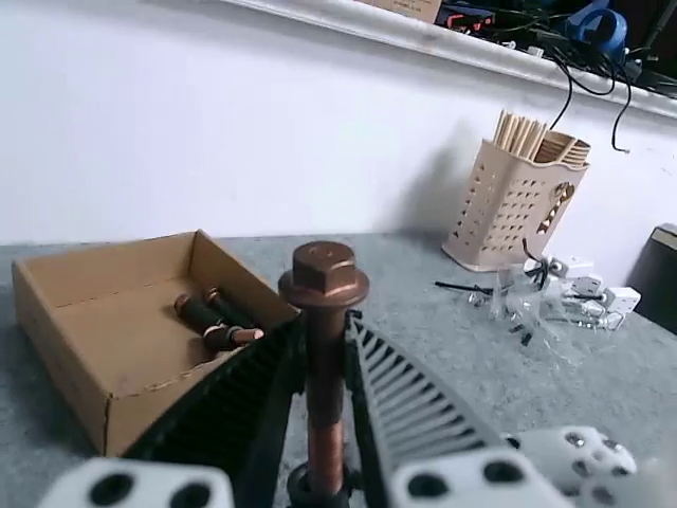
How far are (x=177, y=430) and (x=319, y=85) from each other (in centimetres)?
47.8

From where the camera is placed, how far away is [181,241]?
1.391 feet

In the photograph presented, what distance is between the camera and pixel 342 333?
115 millimetres

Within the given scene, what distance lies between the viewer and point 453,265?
63.1cm

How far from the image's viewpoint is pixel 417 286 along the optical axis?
551mm

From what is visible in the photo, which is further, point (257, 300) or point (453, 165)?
point (453, 165)

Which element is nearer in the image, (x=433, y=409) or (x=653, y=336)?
(x=433, y=409)

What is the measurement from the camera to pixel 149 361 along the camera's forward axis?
34.3 cm

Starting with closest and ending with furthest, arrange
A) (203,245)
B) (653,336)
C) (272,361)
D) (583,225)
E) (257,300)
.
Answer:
1. (272,361)
2. (257,300)
3. (203,245)
4. (653,336)
5. (583,225)

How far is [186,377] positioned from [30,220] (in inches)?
10.35

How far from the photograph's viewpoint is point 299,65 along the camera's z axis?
0.489 meters

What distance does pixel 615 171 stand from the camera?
0.912m

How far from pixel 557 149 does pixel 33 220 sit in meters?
0.609

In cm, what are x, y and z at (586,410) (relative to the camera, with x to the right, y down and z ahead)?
(21.8, 13.8, 42.2)

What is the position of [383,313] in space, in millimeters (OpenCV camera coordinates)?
(45, 61, 480)

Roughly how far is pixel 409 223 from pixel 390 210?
4.8 cm

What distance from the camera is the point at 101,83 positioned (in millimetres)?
408
